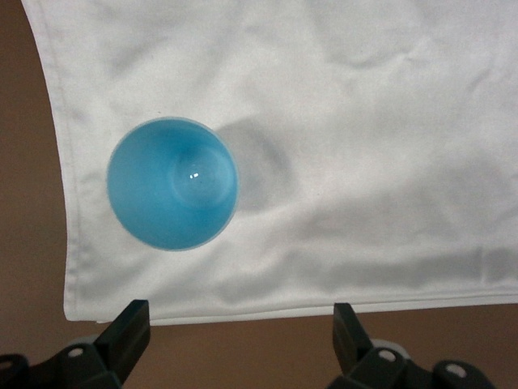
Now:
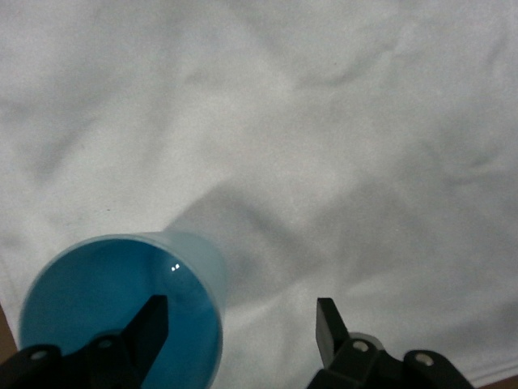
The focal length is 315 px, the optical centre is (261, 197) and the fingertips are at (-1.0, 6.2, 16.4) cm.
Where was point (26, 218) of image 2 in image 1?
[93, 100]
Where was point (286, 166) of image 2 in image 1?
[302, 118]
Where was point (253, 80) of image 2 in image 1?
[297, 45]
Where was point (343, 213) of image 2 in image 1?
[333, 165]
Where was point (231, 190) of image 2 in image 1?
[256, 124]
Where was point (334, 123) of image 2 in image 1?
[347, 96]
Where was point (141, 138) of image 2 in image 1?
[198, 64]
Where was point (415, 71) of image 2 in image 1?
[418, 75]
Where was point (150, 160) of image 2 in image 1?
[201, 83]
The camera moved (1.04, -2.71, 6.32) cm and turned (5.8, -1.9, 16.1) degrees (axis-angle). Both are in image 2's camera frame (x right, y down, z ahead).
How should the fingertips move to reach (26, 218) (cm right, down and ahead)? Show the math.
Match in image 1: (93, 100)
Lens distortion: small
With the camera's turn undone = (93, 100) rotated by (-5.8, 1.9, -16.1) degrees = (94, 182)
Parallax in x = 94 - 26 = 68 px
Pixels from centre = 94 - 261 = -167 px
Depth = (focal length · move right - pixels from centre · move ahead) / parallax = (315 · 1.04 - (-167) · 6.32) / 68 = (327.6 - (-1055.44)) / 68 = 1383.04 / 68 = 20.3 cm
Right of the camera ≈ -15.3 cm
Down from the camera ≈ 1.3 cm
Offset = (right, down, depth) - fingertips = (-15.3, 1.3, 20.3) - (-1.0, 6.2, 16.4) = (-14.3, -4.9, 3.9) cm
Is that point where the fingertips would close? no
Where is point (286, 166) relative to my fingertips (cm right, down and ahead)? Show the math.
Match in image 1: (302, 118)
Lens distortion: small
With the camera's turn undone = (302, 118) rotated by (-5.8, 1.9, -16.1) degrees = (293, 141)
Parallax in y = 141 - 166 = -25 px
Pixels from centre = 141 - 197 = -56 px
Depth = (focal length · move down - pixels from centre · move ahead) / parallax = (315 · (-2.71) - (-56) · 6.32) / (-25) = (-853.65 - (-353.92)) / (-25) = -499.73 / (-25) = 20.0 cm
Right of the camera = (x - centre x) · depth / focal length = (286 - 261) · 20.0 / 315 = 1.6 cm
Down from the camera = (y - centre y) · depth / focal length = (166 - 197) · 20.0 / 315 = -2.0 cm
Offset = (right, down, depth) - fingertips = (1.6, -2.0, 20.0) - (-1.0, 6.2, 16.4) = (2.6, -8.2, 3.6) cm
Is that point where the fingertips would close? no
